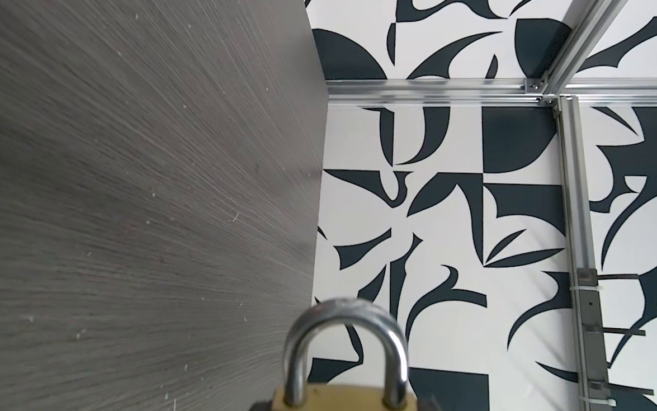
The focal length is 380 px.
Is the spot at pixel <578, 280> farther from the camera than the spot at pixel <601, 118>, or is it the other way around?
=> The spot at pixel <601, 118> is deeper.
the depth at the spot at pixel <56, 39>? Round it.
=> 15 centimeters or so.
Figure out whether the spot at pixel <120, 6> or the spot at pixel <582, 268> is nearer the camera.
=> That would be the spot at pixel <120, 6>.
Okay, the spot at pixel <383, 265> versus the spot at pixel <78, 86>: which one's closer to the camera?
=> The spot at pixel <78, 86> is the nearer one.
